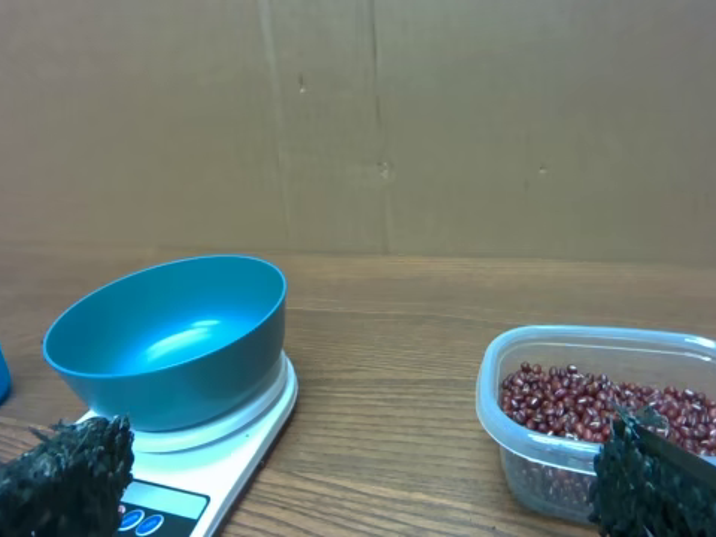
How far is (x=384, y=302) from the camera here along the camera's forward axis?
21.43 inches

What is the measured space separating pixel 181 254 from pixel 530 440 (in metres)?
0.63

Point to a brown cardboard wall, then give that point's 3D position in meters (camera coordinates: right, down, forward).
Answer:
(494,136), at (0.160, -0.155, 0.561)

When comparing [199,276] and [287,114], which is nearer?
[199,276]

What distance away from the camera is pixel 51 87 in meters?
0.73

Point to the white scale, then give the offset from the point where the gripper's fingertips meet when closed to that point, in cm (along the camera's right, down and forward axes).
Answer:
[203,449], offset (-10.6, 8.7, 23.2)

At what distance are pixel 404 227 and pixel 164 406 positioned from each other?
413 mm

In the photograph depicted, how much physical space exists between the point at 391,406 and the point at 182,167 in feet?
1.65

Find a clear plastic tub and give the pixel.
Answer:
(539, 470)

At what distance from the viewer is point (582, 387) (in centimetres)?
31.4

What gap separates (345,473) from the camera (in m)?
0.33

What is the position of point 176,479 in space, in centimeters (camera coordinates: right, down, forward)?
(-11.6, 13.5, 31.1)

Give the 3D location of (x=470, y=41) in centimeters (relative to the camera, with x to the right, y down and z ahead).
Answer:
(12.5, -25.1, 52.8)

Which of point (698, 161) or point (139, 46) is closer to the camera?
point (698, 161)

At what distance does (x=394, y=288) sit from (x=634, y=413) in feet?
1.03

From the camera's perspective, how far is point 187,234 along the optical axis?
2.495ft

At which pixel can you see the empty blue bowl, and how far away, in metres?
(169, 336), 0.421 metres

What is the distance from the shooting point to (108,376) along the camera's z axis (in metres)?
0.28

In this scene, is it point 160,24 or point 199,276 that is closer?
point 199,276

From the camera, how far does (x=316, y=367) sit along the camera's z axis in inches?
17.43

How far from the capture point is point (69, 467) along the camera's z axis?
0.08 meters
